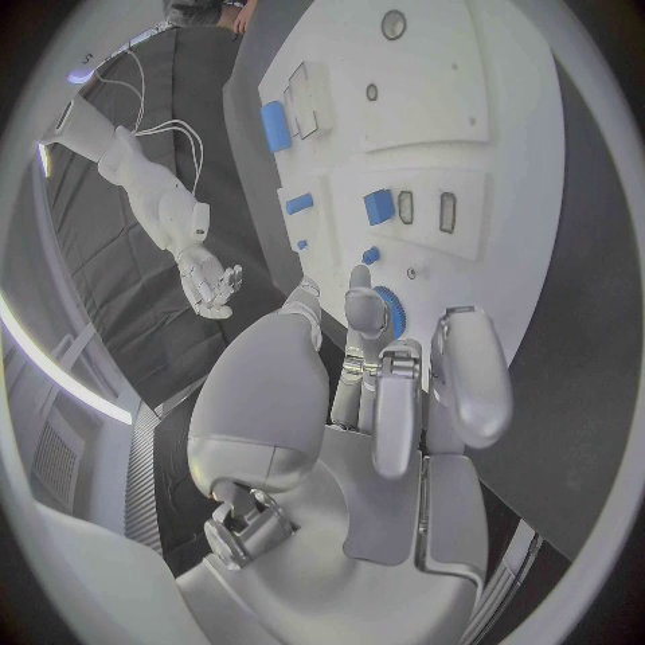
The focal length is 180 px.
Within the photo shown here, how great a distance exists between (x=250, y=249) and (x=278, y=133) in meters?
1.048

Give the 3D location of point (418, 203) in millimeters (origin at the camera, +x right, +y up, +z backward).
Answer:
(75, 78, -124)

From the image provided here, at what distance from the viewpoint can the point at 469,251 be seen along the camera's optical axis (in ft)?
0.345

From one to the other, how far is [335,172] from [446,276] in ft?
0.514

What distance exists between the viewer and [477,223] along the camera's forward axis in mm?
91

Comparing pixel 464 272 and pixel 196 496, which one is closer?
pixel 464 272

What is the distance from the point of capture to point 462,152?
0.266 ft

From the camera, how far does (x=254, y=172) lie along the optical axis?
423 mm

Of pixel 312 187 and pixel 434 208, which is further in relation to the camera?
pixel 312 187

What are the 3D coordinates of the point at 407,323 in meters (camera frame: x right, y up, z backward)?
(0.099, 0.001, -0.207)

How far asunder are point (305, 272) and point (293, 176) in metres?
0.174

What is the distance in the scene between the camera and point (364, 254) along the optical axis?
0.199 meters

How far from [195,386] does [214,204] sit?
1.003 meters

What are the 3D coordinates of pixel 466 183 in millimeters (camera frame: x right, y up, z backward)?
(93, 74, -86)

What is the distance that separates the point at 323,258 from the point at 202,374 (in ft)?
4.271

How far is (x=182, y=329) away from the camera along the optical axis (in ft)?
3.351

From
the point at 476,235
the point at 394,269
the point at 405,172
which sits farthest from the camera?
the point at 394,269

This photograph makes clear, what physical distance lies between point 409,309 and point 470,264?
0.088 metres

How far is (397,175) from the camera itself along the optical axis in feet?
0.420

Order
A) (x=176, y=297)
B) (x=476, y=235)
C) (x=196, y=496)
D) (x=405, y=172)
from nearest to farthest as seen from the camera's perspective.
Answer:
(x=476, y=235), (x=405, y=172), (x=196, y=496), (x=176, y=297)

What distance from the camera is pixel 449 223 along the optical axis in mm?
109

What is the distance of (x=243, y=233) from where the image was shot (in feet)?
3.526

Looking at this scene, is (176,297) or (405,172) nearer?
(405,172)
